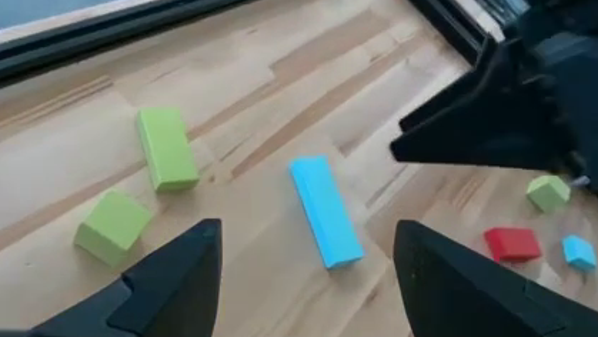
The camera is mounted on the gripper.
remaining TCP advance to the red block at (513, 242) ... 30.7 cm
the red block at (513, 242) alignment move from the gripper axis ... right by 22.6 cm and down by 17.4 cm
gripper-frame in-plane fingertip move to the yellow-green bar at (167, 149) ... left by 8.5 cm and down by 4.6 cm
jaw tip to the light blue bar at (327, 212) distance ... 25.6 cm
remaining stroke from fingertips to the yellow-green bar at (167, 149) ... 21.0 cm
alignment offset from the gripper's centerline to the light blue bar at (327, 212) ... right by 3.1 cm and down by 10.4 cm
